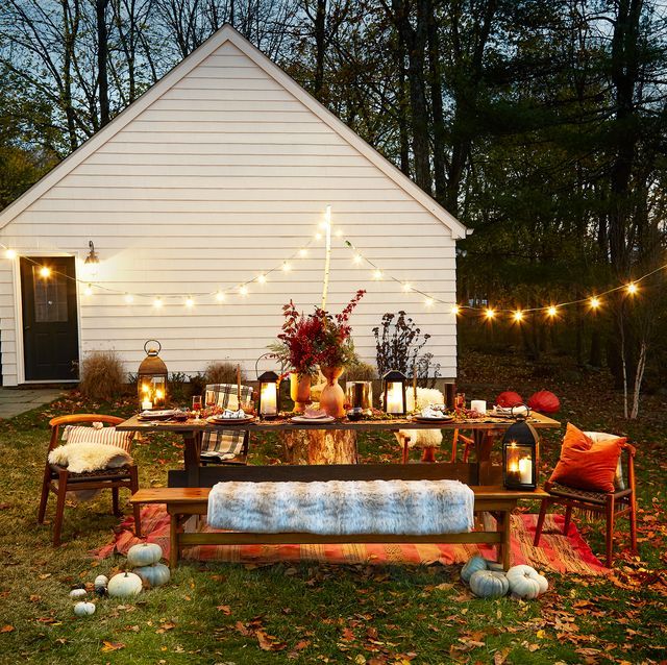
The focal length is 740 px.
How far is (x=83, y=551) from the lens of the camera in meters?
5.02

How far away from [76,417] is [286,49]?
1738 cm

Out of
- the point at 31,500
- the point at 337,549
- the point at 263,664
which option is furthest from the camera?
the point at 31,500

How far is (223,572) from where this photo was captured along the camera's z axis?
458cm

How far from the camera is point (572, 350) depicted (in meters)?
20.8

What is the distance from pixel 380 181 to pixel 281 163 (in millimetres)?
1546

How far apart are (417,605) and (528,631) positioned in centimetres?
63

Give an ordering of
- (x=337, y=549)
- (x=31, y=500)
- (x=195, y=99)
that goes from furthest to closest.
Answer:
1. (x=195, y=99)
2. (x=31, y=500)
3. (x=337, y=549)

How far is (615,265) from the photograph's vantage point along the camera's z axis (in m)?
11.3

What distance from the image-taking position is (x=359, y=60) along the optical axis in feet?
62.8

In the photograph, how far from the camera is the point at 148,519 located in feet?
19.0

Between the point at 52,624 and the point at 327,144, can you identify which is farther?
the point at 327,144

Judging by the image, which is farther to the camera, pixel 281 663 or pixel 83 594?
pixel 83 594

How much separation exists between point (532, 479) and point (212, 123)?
833cm

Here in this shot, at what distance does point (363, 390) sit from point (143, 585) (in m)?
1.97

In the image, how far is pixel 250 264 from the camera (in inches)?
444

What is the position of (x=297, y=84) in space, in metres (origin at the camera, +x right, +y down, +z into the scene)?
(-0.55, -3.81, 11.35)

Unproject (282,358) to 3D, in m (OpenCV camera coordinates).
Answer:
(-0.37, 0.19, 5.37)

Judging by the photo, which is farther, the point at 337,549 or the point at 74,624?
the point at 337,549

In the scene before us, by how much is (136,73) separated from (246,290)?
1236 cm

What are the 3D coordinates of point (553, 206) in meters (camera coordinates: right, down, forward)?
(3.65, -2.08, 12.20)

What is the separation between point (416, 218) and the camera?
11398mm

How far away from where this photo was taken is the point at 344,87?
19.7 m
